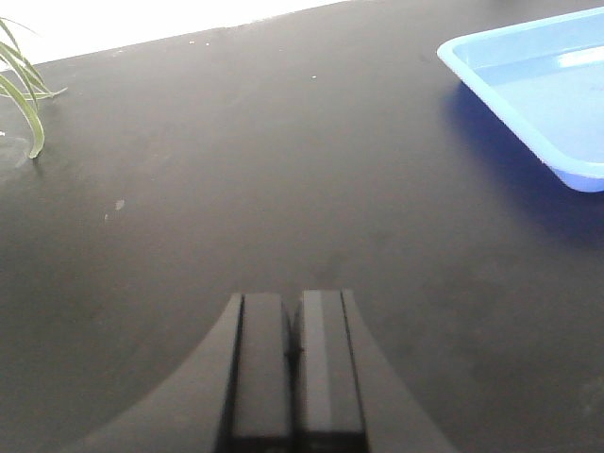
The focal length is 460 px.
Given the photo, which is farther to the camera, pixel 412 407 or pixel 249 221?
pixel 249 221

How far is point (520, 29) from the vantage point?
0.464 m

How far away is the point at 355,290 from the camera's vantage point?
27.9 cm

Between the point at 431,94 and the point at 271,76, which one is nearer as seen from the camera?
the point at 431,94

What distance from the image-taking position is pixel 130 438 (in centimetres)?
6.5

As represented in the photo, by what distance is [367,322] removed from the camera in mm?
255

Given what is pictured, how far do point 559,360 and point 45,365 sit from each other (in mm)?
281

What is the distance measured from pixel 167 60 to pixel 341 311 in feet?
2.210

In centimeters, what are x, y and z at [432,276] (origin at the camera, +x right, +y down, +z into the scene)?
(8.3, 4.2, 27.7)

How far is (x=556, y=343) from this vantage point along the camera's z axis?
23.1 cm

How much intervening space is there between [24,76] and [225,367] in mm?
669

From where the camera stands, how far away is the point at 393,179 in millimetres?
360

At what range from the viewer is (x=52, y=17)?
30.55 inches

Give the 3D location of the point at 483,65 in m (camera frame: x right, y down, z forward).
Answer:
(0.194, -0.145, 0.478)

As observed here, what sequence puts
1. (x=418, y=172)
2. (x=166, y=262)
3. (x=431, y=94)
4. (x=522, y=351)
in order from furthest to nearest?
(x=431, y=94)
(x=418, y=172)
(x=166, y=262)
(x=522, y=351)

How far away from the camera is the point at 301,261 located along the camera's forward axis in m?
0.308

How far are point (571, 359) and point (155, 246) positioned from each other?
27.2cm

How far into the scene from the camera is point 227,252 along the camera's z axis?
33.0cm

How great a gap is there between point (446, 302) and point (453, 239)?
0.052 m

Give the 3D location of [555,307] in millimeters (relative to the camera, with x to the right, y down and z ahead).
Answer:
(138, 53, 247)

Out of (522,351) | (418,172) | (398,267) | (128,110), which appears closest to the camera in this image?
(522,351)

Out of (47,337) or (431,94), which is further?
(431,94)

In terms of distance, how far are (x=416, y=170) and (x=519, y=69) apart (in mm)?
192
